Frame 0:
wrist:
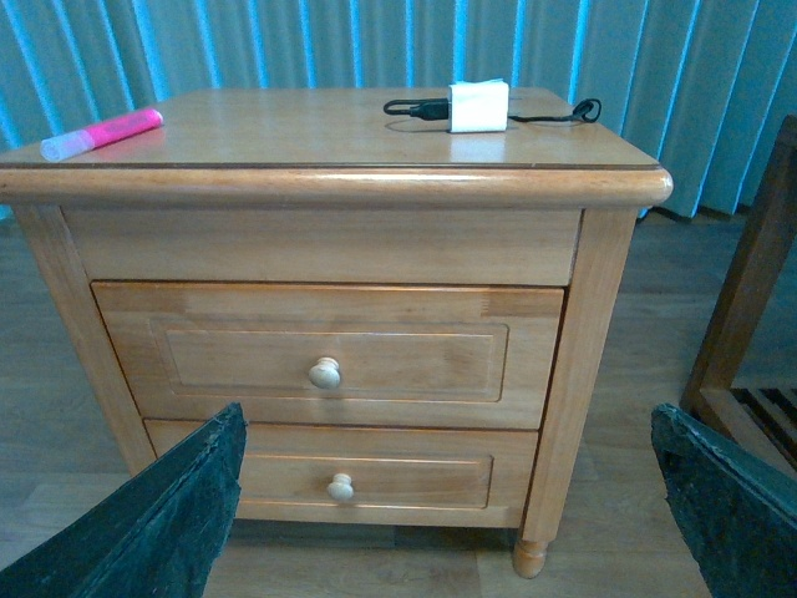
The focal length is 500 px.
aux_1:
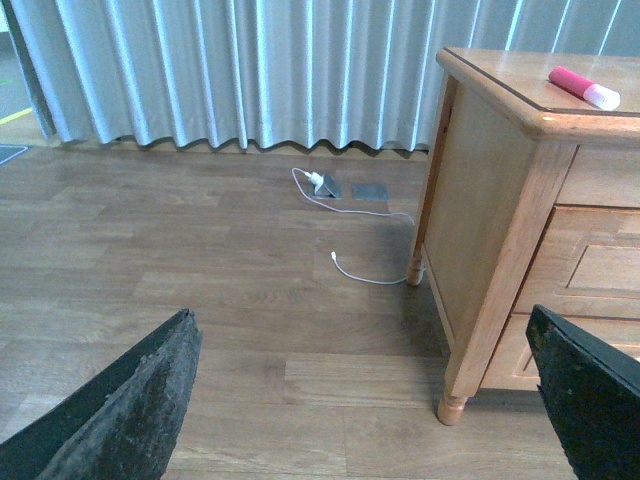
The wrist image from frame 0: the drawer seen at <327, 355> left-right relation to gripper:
left
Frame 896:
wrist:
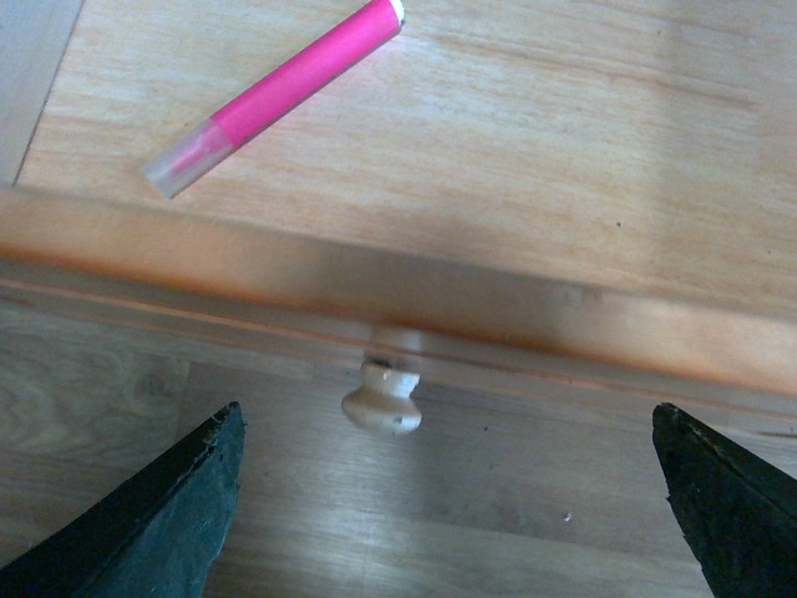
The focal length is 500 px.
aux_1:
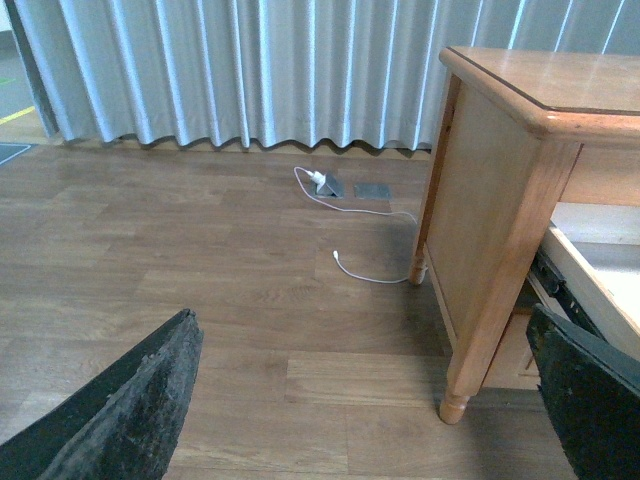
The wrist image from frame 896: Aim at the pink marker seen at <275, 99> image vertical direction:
up
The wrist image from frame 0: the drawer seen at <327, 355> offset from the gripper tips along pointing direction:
0.262 meters
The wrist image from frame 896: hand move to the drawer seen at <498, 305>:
right 0.010 meters / up 0.026 meters / forward 0.000 meters
